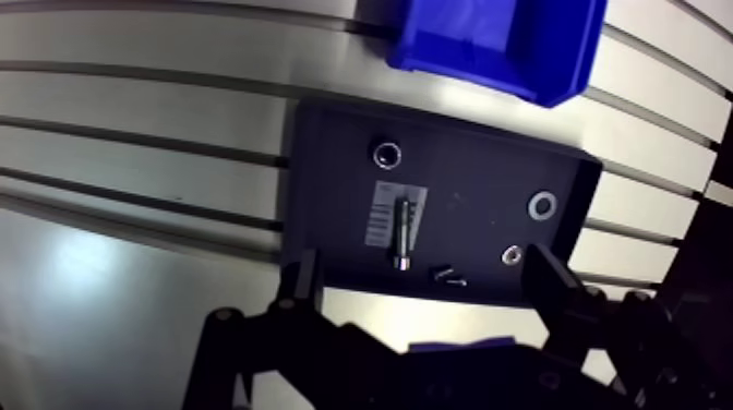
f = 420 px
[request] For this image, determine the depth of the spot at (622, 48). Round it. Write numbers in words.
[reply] Twenty-four centimetres
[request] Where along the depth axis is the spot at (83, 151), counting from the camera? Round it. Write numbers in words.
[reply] Twenty-eight centimetres
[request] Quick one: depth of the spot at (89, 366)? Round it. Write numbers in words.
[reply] Thirty-seven centimetres
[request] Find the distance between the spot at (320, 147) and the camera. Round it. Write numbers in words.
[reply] Twenty-eight centimetres
